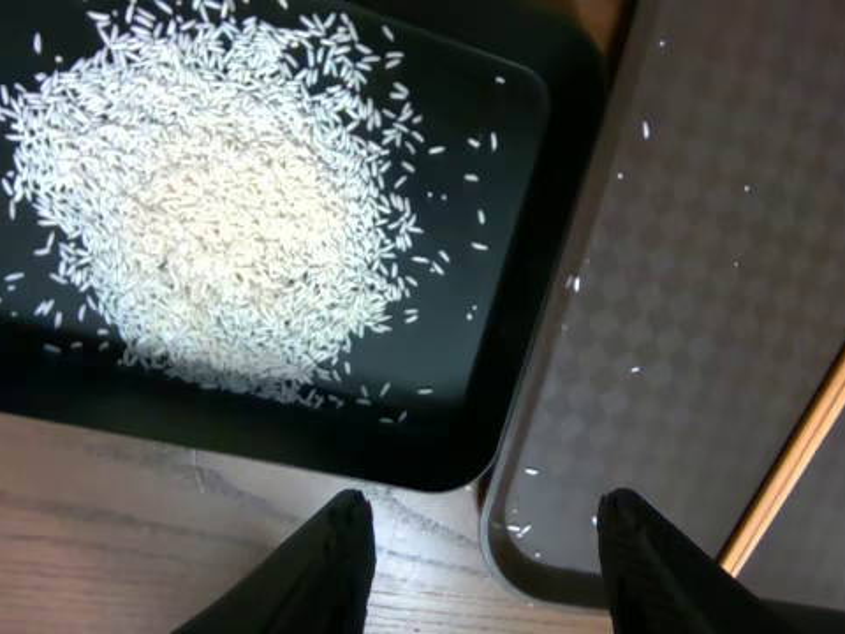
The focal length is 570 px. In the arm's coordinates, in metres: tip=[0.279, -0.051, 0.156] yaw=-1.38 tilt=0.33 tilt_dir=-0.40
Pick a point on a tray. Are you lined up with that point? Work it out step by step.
Tray: at (800, 113)
Spot straight below the gripper: (409, 326)
Offset right in the picture ≈ 0.180 m
Offset up in the picture ≈ 0.097 m
Picture right, in the arm's axes = (cos(yaw), sin(yaw)) = (cos(-1.38), sin(-1.38)) = (0.190, -0.982)
Picture up, in the arm's axes = (-sin(yaw), cos(yaw)) = (0.982, 0.190)
Move = offset right × picture right + offset up × picture up = 0.180 × (0.190, -0.982) + 0.097 × (0.982, 0.190) = (0.129, -0.158) m
Goal = tip + move = (0.279, -0.051) + (0.129, -0.158) = (0.408, -0.209) m
Distance to move = √(0.129² + (-0.158)²) = 0.204 m
Lined up (within 0.02 m)? 0.204 ≥ 0.02, so no
